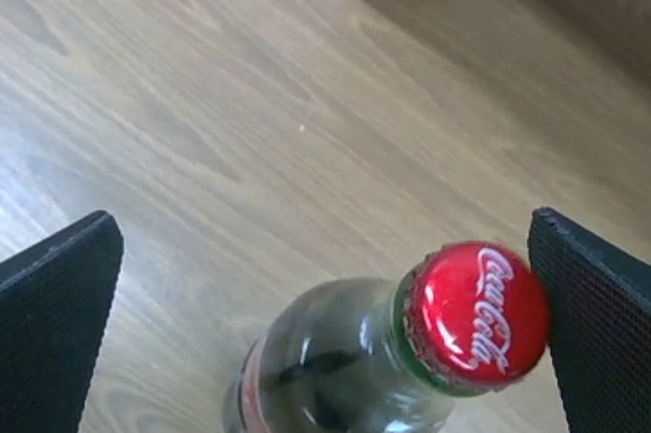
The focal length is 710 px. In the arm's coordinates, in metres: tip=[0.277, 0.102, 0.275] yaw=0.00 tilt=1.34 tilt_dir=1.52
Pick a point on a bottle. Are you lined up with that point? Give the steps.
Bottle: at (356, 372)
Going straight down, the gripper lands at: (231, 385)
Error right in the picture ~ 0.018 m
Error up in the picture ~ -0.023 m
Picture right, in the arm's axes = (cos(yaw), sin(yaw)) = (cos(0.00), sin(0.00)) = (1.000, 0.000)
Picture up, in the arm's axes = (-sin(yaw), cos(yaw)) = (0.000, 1.000)
Move = error right * picture right + error up * picture up = 0.018 * (1.000, 0.000) + (-0.023) * (0.000, 1.000) = (0.018, -0.023) m
Goal = tip + move = (0.277, 0.102) + (0.018, -0.023) = (0.295, 0.079) m
Distance to move = sqrt(0.018**2 + (-0.023)**2) = 0.029 m
Lined up (within 0.02 m)? 0.029 >= 0.02, so no
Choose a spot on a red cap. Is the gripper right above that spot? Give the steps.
Red cap: at (477, 318)
Going straight down, the gripper lands at: (231, 385)
Error right in the picture ~ 0.024 m
Error up in the picture ~ -0.023 m, ignoring height (the point only appears above the landing spot because of the viewpoint)
Picture right, in the arm's axes = (cos(yaw), sin(yaw)) = (cos(0.00), sin(0.00)) = (1.000, 0.000)
Picture up, in the arm's axes = (-sin(yaw), cos(yaw)) = (0.000, 1.000)
Move = error right * picture right + error up * picture up = 0.024 * (1.000, 0.000) + (-0.023) * (0.000, 1.000) = (0.024, -0.023) m
Goal = tip + move = (0.277, 0.102) + (0.024, -0.023) = (0.301, 0.079) m
Distance to move = sqrt(0.024**2 + (-0.023)**2) = 0.033 m
Lined up (within 0.02 m)? 0.033 >= 0.02, so no
